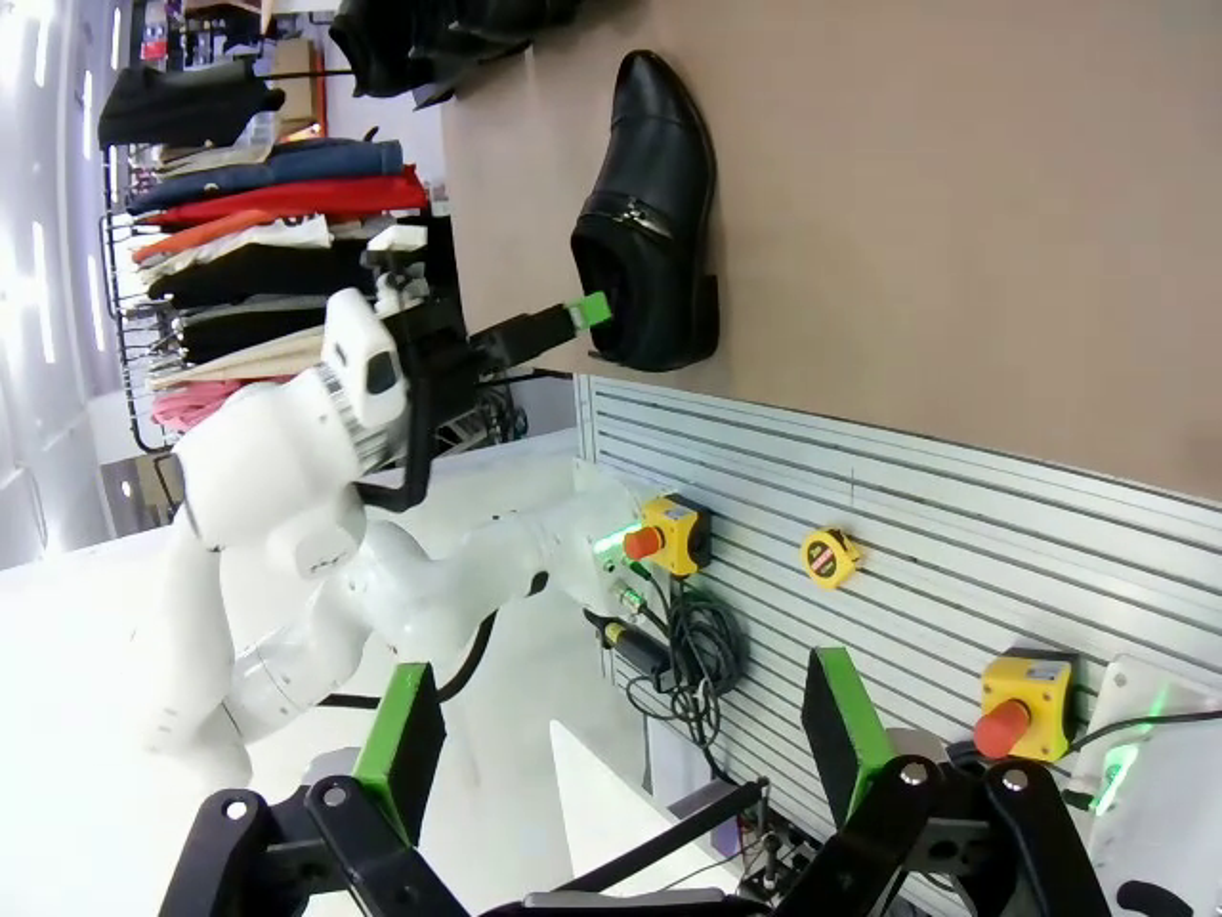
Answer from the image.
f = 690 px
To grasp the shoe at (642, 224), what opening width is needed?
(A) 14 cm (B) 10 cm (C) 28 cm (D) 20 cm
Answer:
B
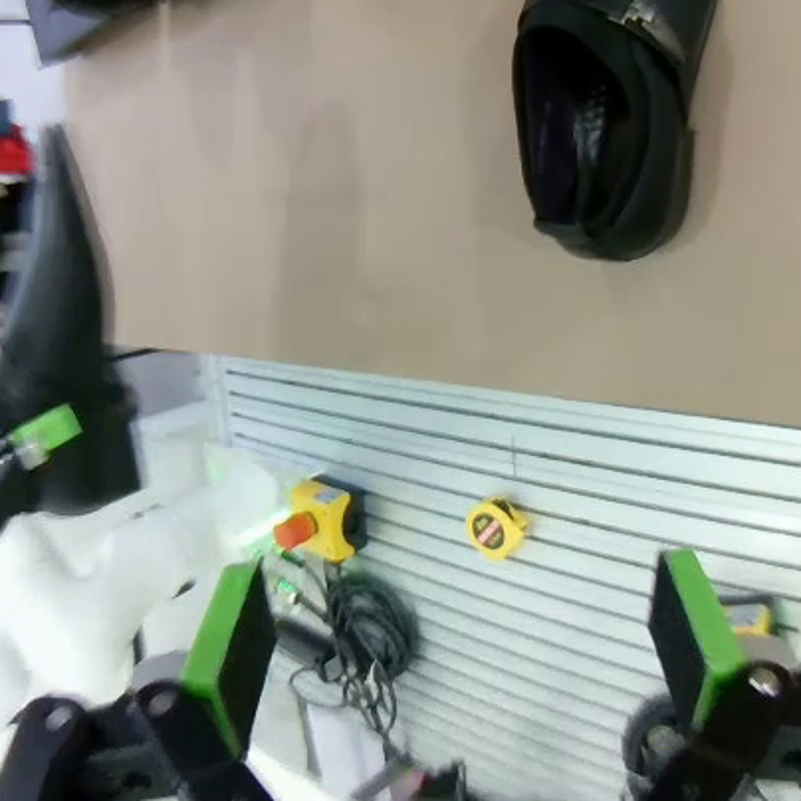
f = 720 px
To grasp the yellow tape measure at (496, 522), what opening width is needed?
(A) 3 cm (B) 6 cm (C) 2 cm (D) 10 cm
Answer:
B
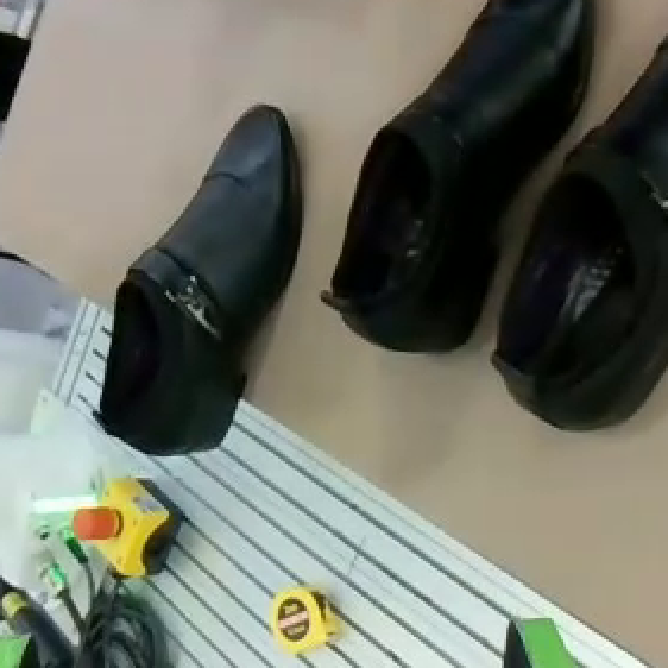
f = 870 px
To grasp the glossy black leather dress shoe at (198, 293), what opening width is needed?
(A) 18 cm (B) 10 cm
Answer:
B
